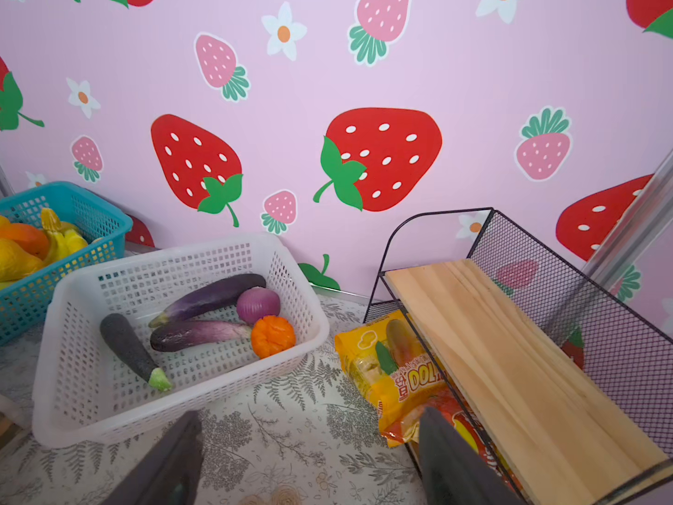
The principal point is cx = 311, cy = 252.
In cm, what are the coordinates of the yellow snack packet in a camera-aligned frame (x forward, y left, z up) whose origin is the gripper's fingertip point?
(33.1, -11.8, -9.6)
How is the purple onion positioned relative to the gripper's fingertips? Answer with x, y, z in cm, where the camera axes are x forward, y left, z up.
(41.9, 8.5, -3.3)
